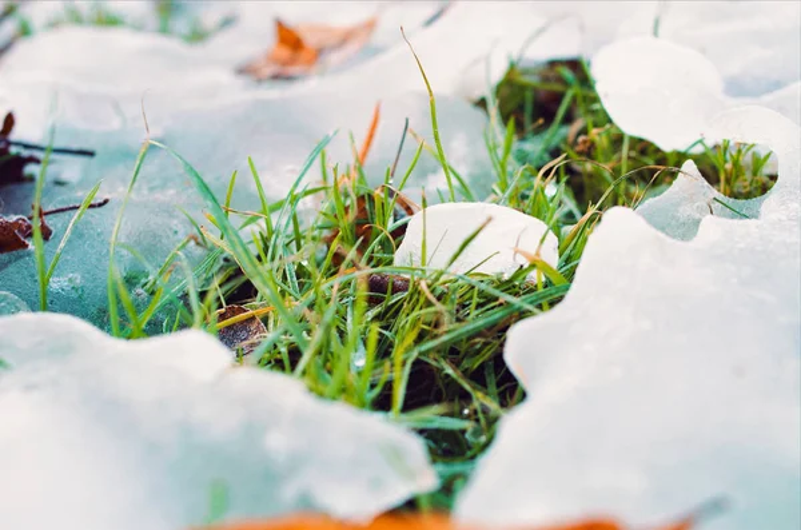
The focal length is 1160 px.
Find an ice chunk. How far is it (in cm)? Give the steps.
Pixel: (483, 246)
Edge pixels: (403, 238), (558, 242)
Size in pixels = sqrt((558 - 403)^2 + (242 - 238)^2) = 155 px
Real size ≈ 5.5 cm
Depth = focal length * real size / size in pixels = 1160 * 5.5 / 155 = 41.2 cm
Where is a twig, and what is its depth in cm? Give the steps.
Pixel: (54, 150)
Edge pixels: (6, 142), (94, 154)
Size in pixels = sqrt((94 - 6)^2 + (154 - 142)^2) = 89 px
Real size ≈ 3.9 cm
Depth = focal length * real size / size in pixels = 1160 * 3.9 / 89 = 50.8 cm
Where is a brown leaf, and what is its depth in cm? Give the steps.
Pixel: (309, 48)
Edge pixels: (239, 70), (374, 28)
Size in pixels = sqrt((374 - 239)^2 + (70 - 28)^2) = 141 px
Real size ≈ 9.3 cm
Depth = focal length * real size / size in pixels = 1160 * 9.3 / 141 = 76.5 cm
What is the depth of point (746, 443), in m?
0.32
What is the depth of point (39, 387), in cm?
34.1
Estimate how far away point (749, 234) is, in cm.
37.1
